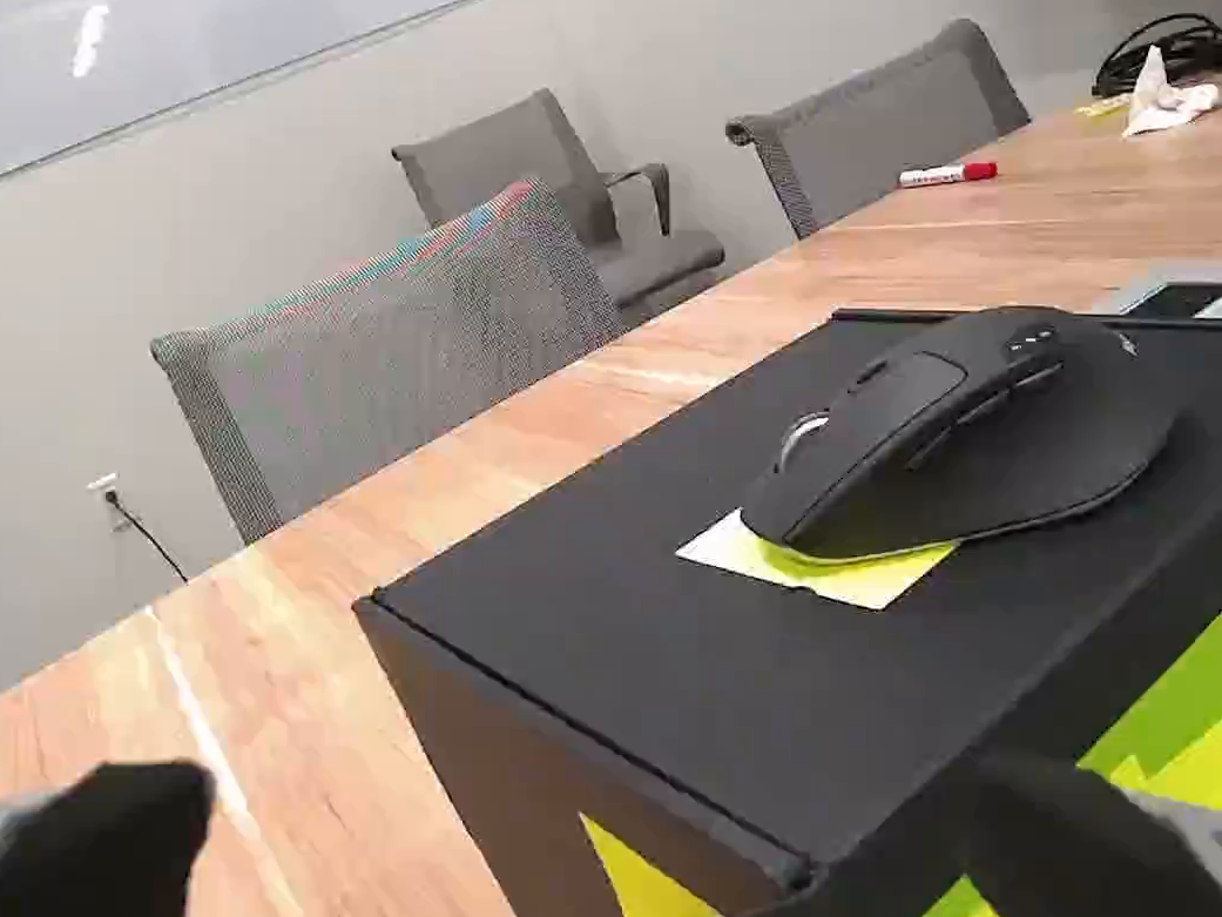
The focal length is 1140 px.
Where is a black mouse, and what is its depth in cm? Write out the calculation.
Location: (869, 478)
Edges: (769, 468), (1148, 388)
Apparent size = √((1148 − 769)² + (468 − 388)²) = 387 px
Physical size ≈ 9.5 cm
Depth = focal length × physical size ÷ apparent size = 1140 × 9.5 ÷ 387 = 28.0 cm
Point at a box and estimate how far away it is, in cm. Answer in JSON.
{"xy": [691, 761], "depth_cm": 22.6}
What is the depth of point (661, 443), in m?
0.390
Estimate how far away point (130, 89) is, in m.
2.437
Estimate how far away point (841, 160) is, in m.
1.359
